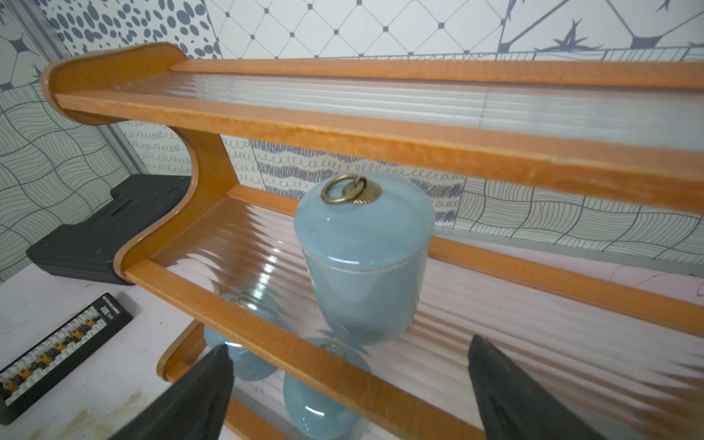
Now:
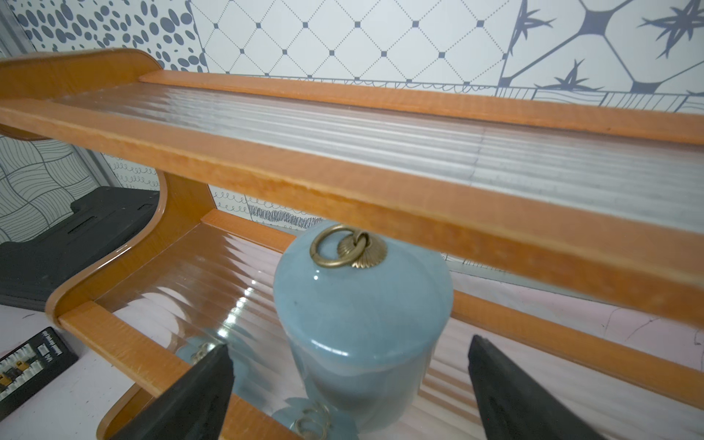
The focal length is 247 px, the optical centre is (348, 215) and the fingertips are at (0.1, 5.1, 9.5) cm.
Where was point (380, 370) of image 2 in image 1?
[375, 272]
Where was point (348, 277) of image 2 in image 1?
[351, 211]
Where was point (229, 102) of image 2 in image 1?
[247, 81]
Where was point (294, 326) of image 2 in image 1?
[312, 247]
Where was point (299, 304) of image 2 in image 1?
[314, 230]
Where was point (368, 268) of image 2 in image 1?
[366, 203]
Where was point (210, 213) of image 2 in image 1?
[234, 188]
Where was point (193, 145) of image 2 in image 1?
[231, 111]
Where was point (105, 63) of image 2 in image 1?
[144, 56]
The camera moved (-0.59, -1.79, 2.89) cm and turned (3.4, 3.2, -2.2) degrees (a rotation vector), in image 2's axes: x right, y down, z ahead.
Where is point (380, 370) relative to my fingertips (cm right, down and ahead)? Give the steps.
Match in image 1: (375, 272)
Lens distortion: small
Corrected for the turn = (375, 272) rotated by (-3.4, -3.2, 2.2) degrees = (359, 288)
Shift in y = 288 - 370 = -82 px
Pixels from centre = 288 - 215 = 73 px
Depth = (focal length × move down - pixels from centre × move ahead) / shift = (247 × (-1.79) - 73 × 2.89) / (-82) = (-442.13 - 210.97) / (-82) = -653.1 / (-82) = 8.0 cm
Right of the camera ≈ 1.0 cm
Down from the camera ≈ 4.7 cm
From the fingertips = (right, down, depth) - fingertips = (1.0, 4.7, 8.0) - (0.1, 5.1, 9.5) = (0.9, -0.4, -1.5) cm
Between the fingers? maybe
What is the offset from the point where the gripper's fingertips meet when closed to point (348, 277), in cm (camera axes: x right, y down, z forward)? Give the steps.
Match in image 1: (351, 211)
Lens distortion: small
Corrected for the turn = (351, 211) rotated by (-3.4, -3.2, 2.2) degrees = (337, 226)
Shift in y = 226 - 277 = -51 px
Pixels from centre = 226 - 215 = 11 px
Depth = (focal length × move down - pixels from centre × move ahead) / shift = (247 × (-1.79) - 11 × 2.89) / (-51) = (-442.13 - 31.79) / (-51) = -473.92 / (-51) = 9.3 cm
Right of the camera = (x - centre x) × depth / focal length = (348 - 348) × 9.3 / 247 = 0.0 cm
Down from the camera = (y - centre y) × depth / focal length = (277 - 215) × 9.3 / 247 = 2.3 cm
From the fingertips = (right, down, depth) - fingertips = (0.0, 2.3, 9.3) - (0.1, 5.1, 9.5) = (-0.1, -2.8, -0.2) cm
Between the fingers? no
